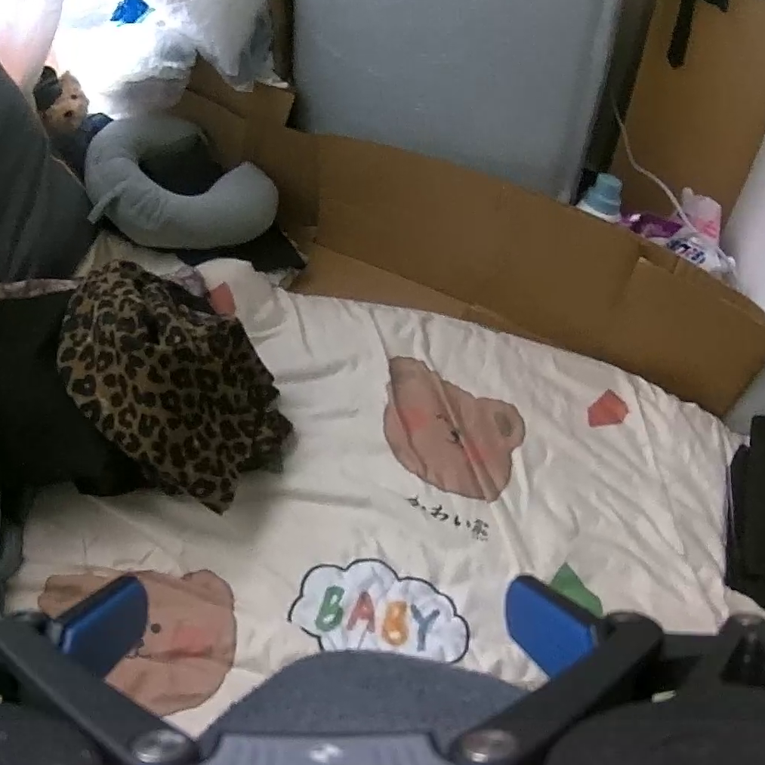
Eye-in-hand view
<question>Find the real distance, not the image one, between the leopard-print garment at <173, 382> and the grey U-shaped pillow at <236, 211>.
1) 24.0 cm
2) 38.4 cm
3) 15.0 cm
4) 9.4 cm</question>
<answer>2) 38.4 cm</answer>
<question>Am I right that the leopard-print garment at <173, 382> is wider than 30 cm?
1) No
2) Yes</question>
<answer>1) No</answer>
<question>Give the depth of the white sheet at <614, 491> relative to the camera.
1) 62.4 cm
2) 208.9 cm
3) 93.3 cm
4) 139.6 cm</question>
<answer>1) 62.4 cm</answer>
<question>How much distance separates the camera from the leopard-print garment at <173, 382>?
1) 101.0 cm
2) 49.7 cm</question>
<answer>2) 49.7 cm</answer>
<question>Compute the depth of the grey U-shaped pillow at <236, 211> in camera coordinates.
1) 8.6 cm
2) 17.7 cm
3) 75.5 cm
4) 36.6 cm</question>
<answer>3) 75.5 cm</answer>
